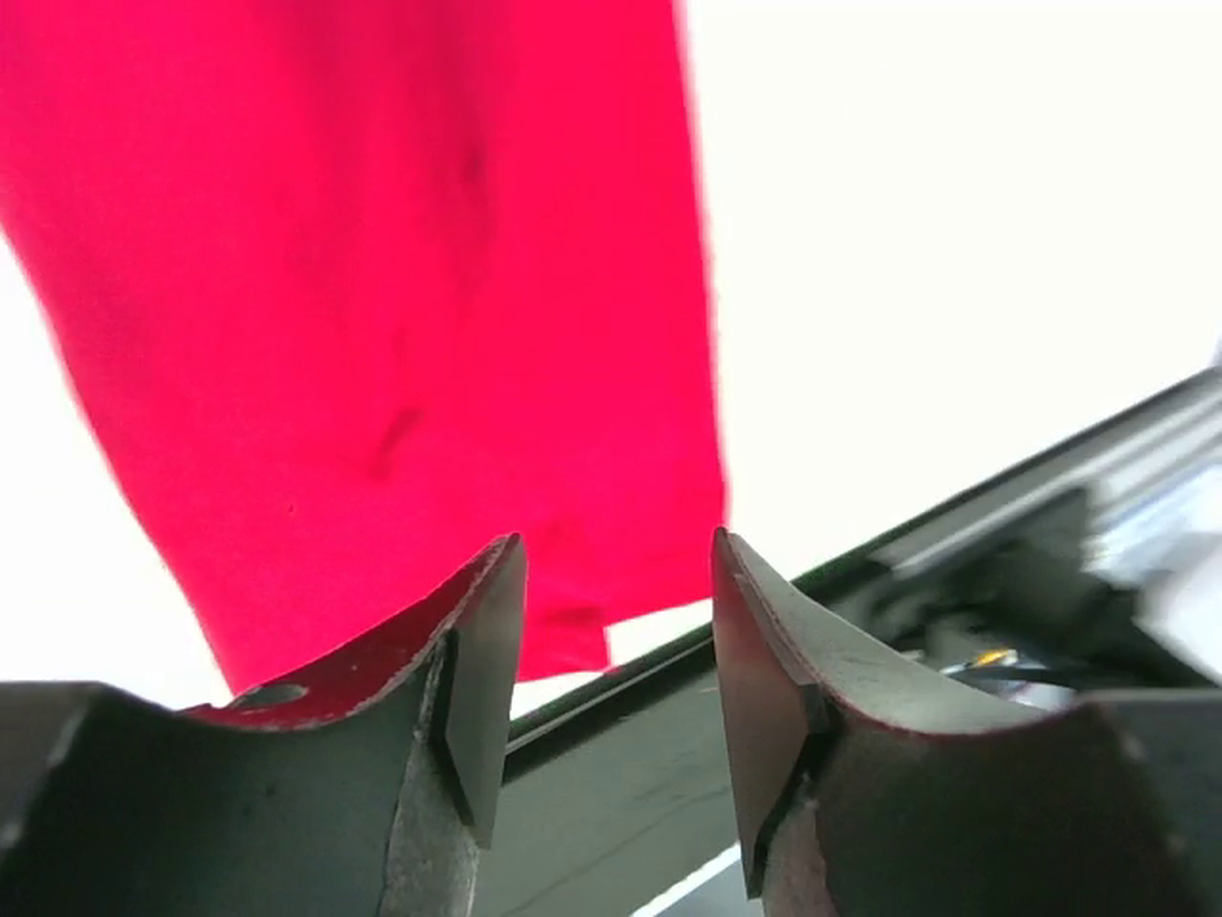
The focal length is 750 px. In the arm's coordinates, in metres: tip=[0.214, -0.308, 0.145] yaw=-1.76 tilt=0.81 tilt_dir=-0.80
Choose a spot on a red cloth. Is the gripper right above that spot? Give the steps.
Red cloth: pixel (363, 256)
Spot straight below the gripper: (429, 442)
Offset right in the picture ≈ -0.018 m
Offset up in the picture ≈ 0.061 m
Picture right, in the arm's axes = (cos(yaw), sin(yaw)) = (cos(-1.76), sin(-1.76)) = (-0.188, -0.982)
Picture up, in the arm's axes = (-sin(yaw), cos(yaw)) = (0.982, -0.188)
Move = offset right × picture right + offset up × picture up = -0.018 × (-0.188, -0.982) + 0.061 × (0.982, -0.188) = (0.063, 0.006) m
Target = tip + move = (0.214, -0.308) + (0.063, 0.006) = (0.277, -0.302) m
Length of the move = √(0.063² + 0.006²) = 0.063 m
Lined up (within 0.02 m)? 0.063 ≥ 0.02, so no
